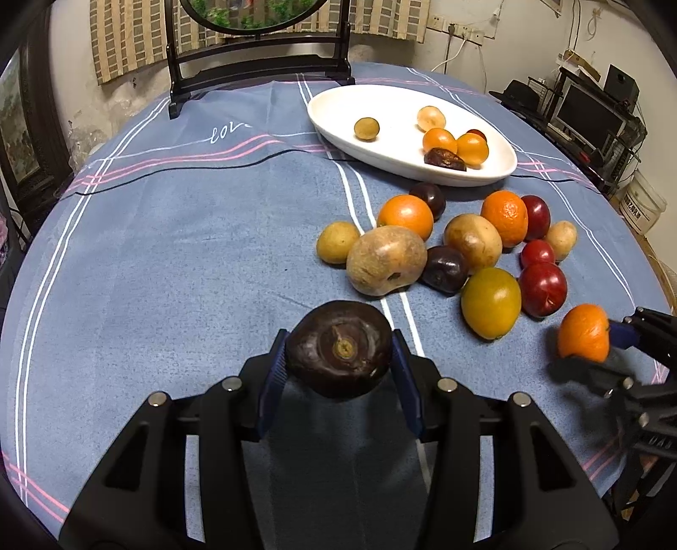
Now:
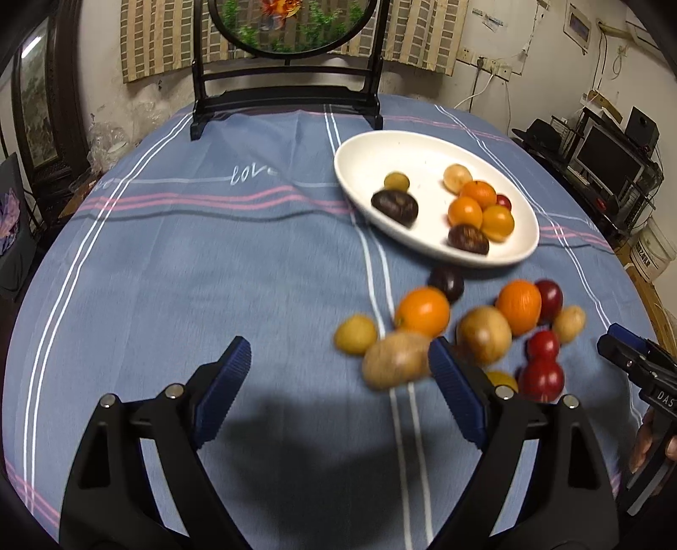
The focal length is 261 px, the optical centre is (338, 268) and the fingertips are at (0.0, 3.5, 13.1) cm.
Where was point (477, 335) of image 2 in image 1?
[464, 236]
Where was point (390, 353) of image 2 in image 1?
[372, 242]
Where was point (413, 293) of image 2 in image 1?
[393, 198]
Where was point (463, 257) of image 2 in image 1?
[440, 171]
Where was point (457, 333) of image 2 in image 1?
[442, 236]
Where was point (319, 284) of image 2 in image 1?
[299, 207]
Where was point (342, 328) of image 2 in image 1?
[323, 234]
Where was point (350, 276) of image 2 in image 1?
[330, 199]
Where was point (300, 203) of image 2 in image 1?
[277, 145]
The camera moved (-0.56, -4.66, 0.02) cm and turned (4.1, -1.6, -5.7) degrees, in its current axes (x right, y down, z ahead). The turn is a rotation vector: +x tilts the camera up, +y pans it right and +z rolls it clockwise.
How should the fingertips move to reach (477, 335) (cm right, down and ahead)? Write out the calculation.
Match in image 1: (464, 236)
Lens distortion: too large to triangulate
Depth ≈ 15.4 cm
Right of the camera ≈ 9.4 cm
Down from the camera ≈ 4.5 cm
From the fingertips = (right, down, depth) − fingertips = (9.4, 4.5, 15.4) − (0.0, 3.5, 13.1) = (9.4, 1.0, 2.3) cm
Between the fingers? no
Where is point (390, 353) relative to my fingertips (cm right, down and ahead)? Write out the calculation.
Match in image 1: (372, 242)
Lens distortion: small
Corrected for the turn = (372, 242) rotated by (-4.1, 1.6, 5.7) degrees = (381, 265)
Parallax in y = 265 − 353 = -88 px
Pixels from centre = 265 − 268 = -3 px
Depth = (focal length × move down − pixels from centre × move ahead) / parallax = (261 × (-4.66) − (-3) × 0.02) / (-88) = (-1216.26 − (-0.06)) / (-88) = -1216.2 / (-88) = 13.8 cm
Right of the camera ≈ 2.9 cm
Down from the camera ≈ 4.8 cm
From the fingertips = (right, down, depth) − fingertips = (2.9, 4.8, 13.8) − (0.0, 3.5, 13.1) = (2.9, 1.3, 0.7) cm
Between the fingers? maybe
